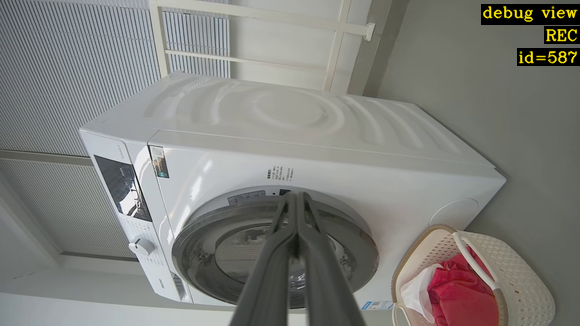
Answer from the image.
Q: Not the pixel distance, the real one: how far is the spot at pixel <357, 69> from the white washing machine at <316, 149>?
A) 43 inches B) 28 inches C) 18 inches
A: A
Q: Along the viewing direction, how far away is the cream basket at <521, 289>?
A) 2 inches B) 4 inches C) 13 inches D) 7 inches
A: C
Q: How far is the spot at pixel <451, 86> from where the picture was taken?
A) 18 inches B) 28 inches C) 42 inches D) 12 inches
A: B
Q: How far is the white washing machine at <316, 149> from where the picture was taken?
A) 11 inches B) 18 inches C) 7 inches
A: B
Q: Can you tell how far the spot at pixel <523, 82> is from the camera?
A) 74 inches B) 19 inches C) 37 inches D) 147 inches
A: B
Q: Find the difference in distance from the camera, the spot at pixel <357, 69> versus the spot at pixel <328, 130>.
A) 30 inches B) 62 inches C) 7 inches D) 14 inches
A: A
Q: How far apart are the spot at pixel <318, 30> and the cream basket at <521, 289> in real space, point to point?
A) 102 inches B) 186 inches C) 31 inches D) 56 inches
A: D
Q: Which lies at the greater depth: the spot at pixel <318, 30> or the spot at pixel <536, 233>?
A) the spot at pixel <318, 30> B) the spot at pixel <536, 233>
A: A
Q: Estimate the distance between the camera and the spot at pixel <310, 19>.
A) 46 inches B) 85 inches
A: A
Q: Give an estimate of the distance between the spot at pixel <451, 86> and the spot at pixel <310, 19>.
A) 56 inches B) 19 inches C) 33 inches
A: C
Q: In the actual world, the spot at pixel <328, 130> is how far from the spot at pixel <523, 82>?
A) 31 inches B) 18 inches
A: B
